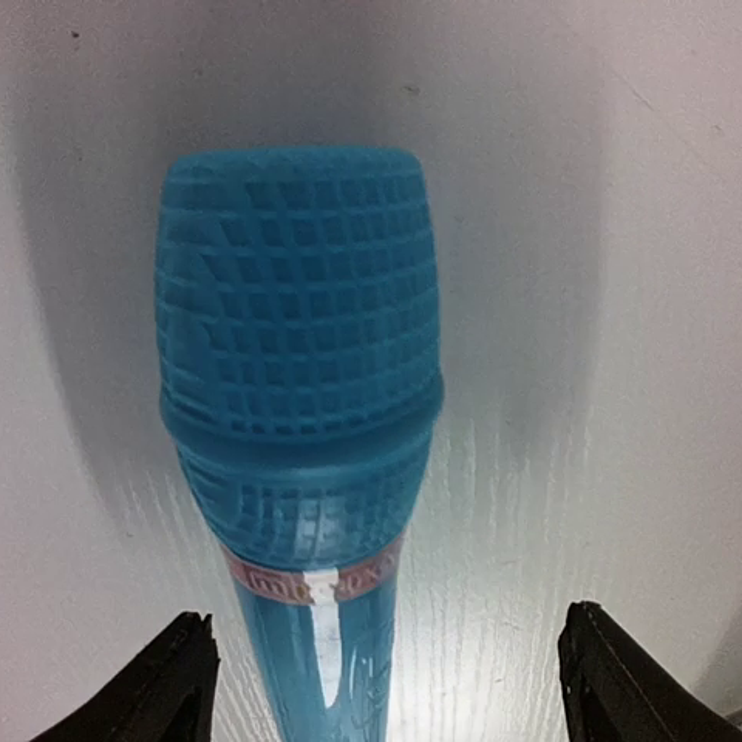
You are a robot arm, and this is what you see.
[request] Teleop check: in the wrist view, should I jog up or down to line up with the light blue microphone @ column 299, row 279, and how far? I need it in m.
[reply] 0.071 m up
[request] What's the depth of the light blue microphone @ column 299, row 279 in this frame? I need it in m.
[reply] Roughly 0.061 m
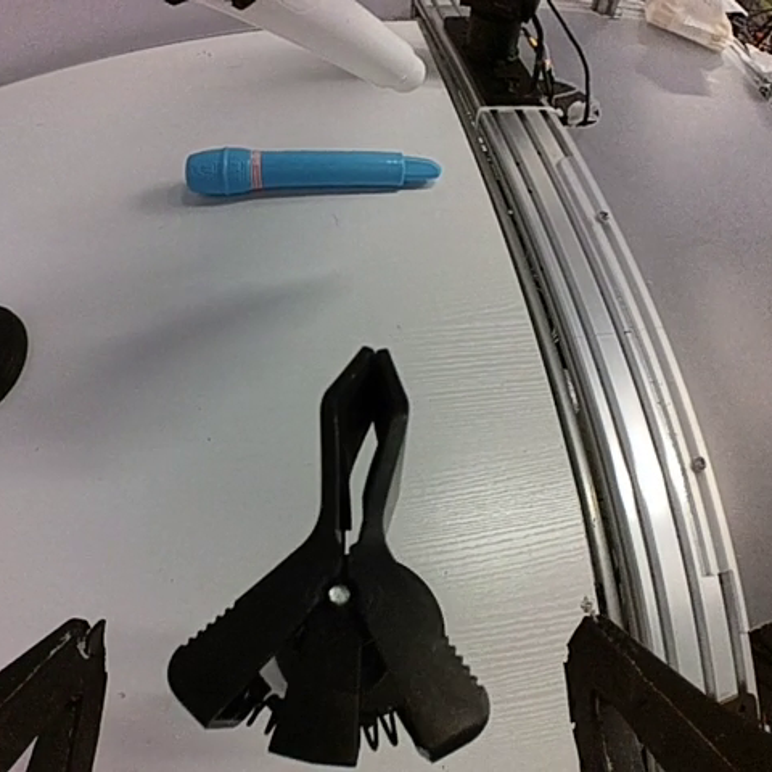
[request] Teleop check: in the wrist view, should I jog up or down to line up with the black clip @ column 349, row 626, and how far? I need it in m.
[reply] 0.016 m up
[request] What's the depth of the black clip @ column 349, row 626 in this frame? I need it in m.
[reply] Roughly 0.082 m
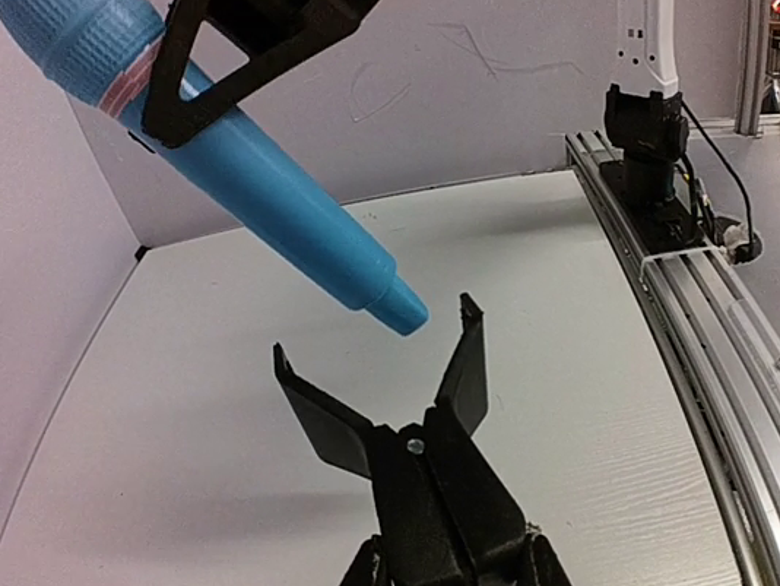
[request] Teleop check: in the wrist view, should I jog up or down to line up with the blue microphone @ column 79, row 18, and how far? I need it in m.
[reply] 0.124 m up
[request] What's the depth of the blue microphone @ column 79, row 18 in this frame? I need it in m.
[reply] Roughly 0.107 m
